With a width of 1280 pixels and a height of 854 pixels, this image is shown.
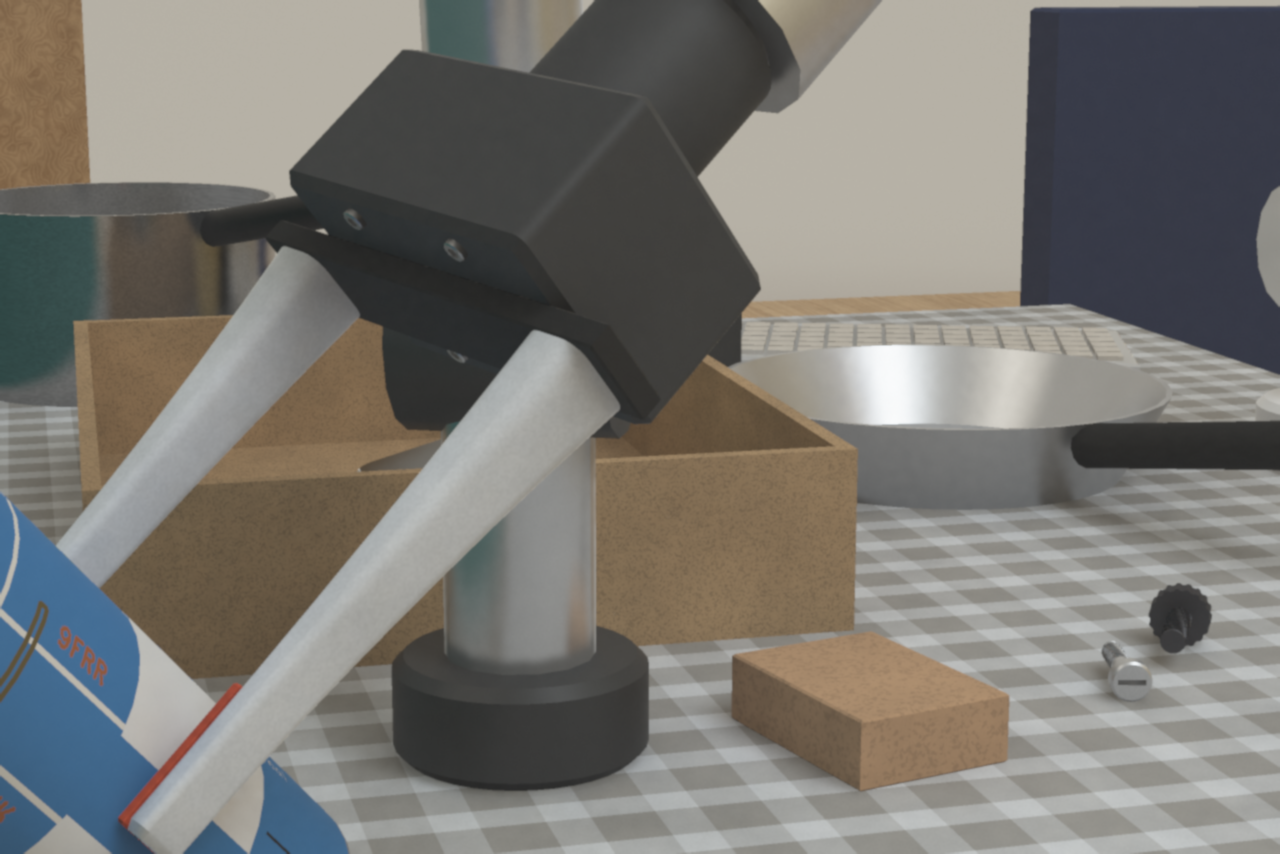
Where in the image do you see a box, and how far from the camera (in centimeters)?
(870, 709), 75.4 centimeters

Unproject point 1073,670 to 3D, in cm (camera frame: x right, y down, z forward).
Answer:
(16.5, 9.3, 87.4)

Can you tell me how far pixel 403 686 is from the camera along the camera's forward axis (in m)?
0.760

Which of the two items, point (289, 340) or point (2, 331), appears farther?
point (2, 331)

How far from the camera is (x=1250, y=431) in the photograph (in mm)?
1008

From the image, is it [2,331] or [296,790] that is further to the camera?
[2,331]

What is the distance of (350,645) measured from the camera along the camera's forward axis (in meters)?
0.407

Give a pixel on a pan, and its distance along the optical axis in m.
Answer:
(994,403), 1.302 m

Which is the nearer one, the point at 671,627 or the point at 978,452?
the point at 671,627

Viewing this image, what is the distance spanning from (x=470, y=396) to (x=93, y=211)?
0.868 meters

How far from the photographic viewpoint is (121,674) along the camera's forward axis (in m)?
0.399

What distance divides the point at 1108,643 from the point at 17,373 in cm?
75.8

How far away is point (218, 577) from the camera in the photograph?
2.814 feet

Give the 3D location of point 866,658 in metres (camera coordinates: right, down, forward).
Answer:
(0.080, 0.082, 0.808)

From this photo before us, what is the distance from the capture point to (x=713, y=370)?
3.559 ft

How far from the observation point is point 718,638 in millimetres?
912

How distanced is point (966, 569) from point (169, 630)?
35.8 cm

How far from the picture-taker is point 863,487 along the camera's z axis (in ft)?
3.702

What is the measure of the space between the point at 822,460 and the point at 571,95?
483mm
